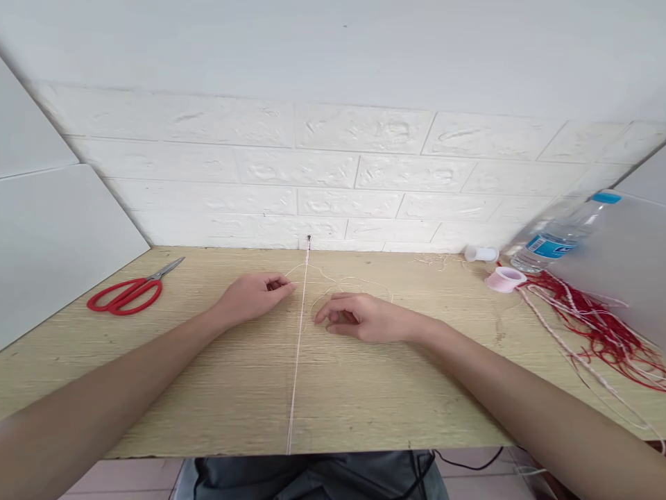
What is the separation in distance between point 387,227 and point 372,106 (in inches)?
10.48

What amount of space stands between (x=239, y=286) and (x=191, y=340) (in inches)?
3.89

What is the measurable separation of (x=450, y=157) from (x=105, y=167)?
22.24 inches

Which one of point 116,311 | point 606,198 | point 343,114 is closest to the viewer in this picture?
point 343,114

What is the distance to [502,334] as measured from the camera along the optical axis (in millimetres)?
351

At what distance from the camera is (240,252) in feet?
1.619

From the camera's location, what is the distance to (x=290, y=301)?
37.1 centimetres

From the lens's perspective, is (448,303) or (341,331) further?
(448,303)

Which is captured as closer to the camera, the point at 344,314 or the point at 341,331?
the point at 341,331

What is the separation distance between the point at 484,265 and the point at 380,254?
0.240m

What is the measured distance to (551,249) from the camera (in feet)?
1.472

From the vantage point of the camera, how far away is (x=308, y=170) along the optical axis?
0.364 metres

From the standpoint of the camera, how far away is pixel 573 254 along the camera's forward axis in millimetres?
456

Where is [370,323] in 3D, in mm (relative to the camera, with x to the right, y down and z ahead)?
(47, 124, 278)

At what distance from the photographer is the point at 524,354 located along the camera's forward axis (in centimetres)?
32.5

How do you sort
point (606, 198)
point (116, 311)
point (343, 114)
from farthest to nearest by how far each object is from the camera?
1. point (606, 198)
2. point (116, 311)
3. point (343, 114)

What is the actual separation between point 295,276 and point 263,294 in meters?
0.123

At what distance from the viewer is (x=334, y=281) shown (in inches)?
16.47

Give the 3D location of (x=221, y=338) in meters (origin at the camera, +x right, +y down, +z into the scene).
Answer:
(-0.160, 0.167, 0.310)

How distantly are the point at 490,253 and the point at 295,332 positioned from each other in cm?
46.7

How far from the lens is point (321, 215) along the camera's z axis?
437mm

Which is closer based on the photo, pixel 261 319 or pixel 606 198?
pixel 261 319

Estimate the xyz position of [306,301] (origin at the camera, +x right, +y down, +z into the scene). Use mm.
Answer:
(-46, 116, 375)
